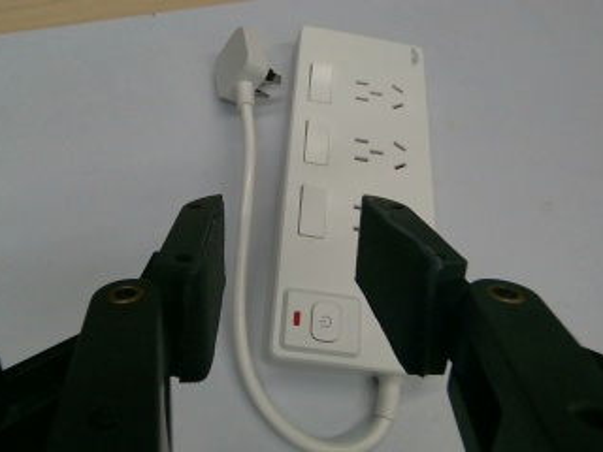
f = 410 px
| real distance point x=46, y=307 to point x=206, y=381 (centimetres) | 8.9 |
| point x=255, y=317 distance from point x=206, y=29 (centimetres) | 20.3 |
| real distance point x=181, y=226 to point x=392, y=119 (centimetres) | 19.2 |
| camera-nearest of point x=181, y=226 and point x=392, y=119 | point x=181, y=226 |
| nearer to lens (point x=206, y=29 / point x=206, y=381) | point x=206, y=381 |
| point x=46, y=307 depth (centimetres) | 19.3 |
